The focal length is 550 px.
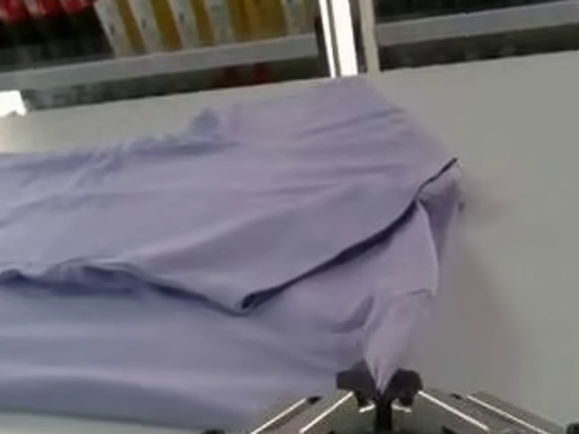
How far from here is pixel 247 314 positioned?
0.933 feet

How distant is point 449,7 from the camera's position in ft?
3.36

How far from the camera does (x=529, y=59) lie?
0.52 meters

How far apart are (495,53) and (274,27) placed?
0.48 meters

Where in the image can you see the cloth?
(392, 306)

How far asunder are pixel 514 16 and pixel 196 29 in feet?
1.97

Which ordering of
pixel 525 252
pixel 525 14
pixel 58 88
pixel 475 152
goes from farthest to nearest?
pixel 58 88 > pixel 525 14 > pixel 475 152 > pixel 525 252

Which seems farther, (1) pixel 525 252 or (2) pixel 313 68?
(2) pixel 313 68

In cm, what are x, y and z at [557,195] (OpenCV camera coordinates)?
(16.3, -1.4, 31.8)

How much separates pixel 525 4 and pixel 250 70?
1.992 feet

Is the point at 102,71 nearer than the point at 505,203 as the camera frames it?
No

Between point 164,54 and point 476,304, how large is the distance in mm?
1024

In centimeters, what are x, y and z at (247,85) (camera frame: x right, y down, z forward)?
(-9.0, -29.9, 131.5)

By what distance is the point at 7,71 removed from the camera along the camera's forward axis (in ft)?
4.09

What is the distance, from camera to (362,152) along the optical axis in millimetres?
402

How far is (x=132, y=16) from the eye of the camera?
3.796 ft

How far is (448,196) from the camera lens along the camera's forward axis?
334 millimetres

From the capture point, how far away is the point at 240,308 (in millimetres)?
285
